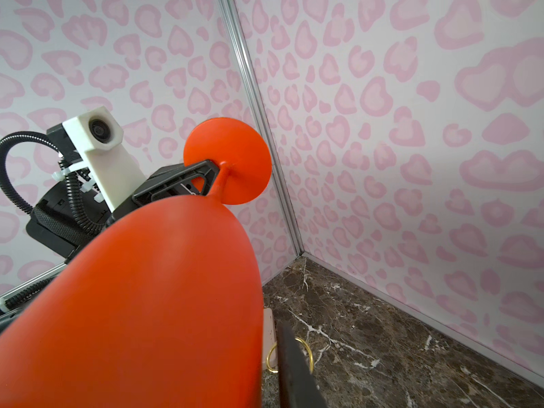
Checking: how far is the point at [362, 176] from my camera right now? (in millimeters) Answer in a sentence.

The point at [362, 176] sits 594 mm from the camera.

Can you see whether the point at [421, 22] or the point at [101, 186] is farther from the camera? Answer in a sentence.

In terms of distance to the camera, between the point at [421, 22] and the point at [101, 186] the larger belongs to the point at [421, 22].

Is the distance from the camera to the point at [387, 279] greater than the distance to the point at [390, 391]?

yes

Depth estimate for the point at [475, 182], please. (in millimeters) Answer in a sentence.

The camera is separated from the point at [475, 182] by 413 mm.

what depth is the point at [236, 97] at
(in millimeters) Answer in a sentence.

From the viewpoint of this photo, the point at [236, 97] is 755 mm away.

